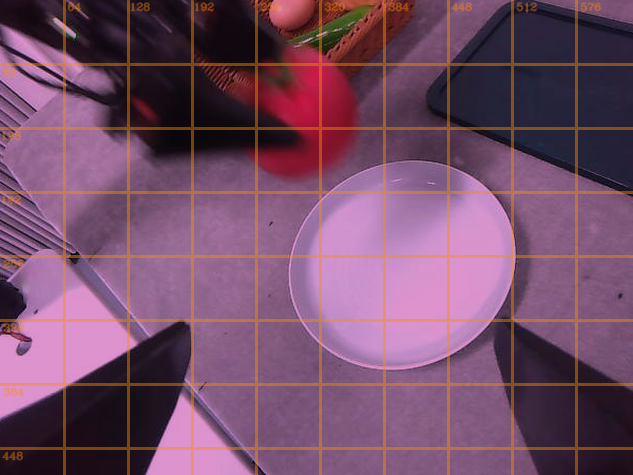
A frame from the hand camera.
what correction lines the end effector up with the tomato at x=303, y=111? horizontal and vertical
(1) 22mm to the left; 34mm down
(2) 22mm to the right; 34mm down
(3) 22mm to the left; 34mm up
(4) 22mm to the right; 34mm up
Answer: (3) 22mm to the left; 34mm up
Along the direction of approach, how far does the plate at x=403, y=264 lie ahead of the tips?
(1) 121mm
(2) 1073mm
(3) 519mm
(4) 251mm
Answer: (4) 251mm
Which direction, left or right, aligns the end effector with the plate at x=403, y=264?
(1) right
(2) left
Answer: (1) right
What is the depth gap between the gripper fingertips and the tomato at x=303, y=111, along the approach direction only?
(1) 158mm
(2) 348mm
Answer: (1) 158mm
